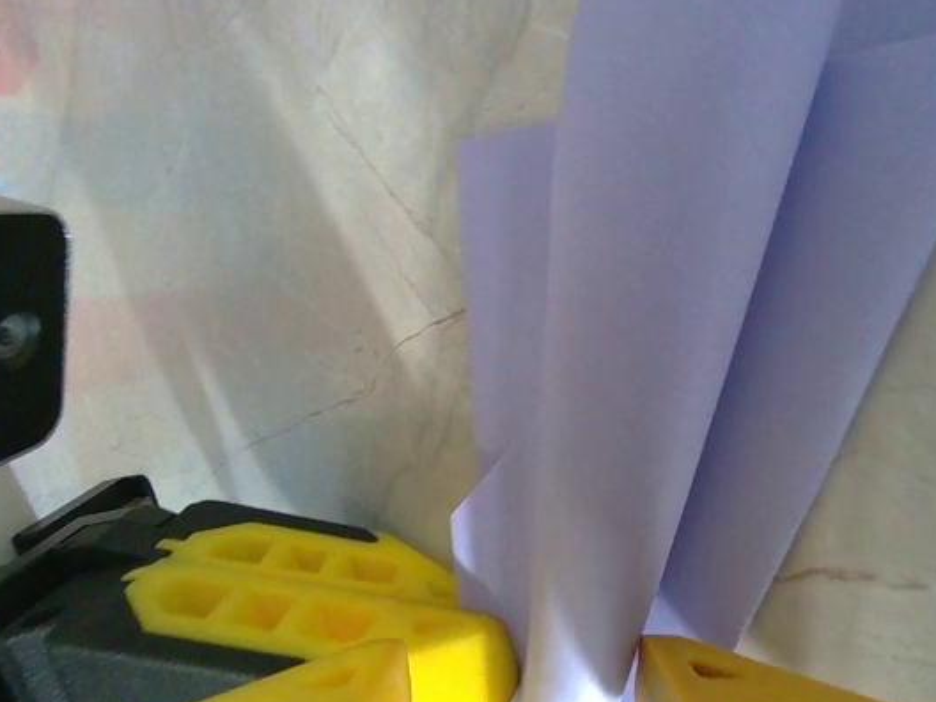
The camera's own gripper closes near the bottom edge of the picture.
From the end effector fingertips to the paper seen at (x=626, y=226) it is 0.059 meters.
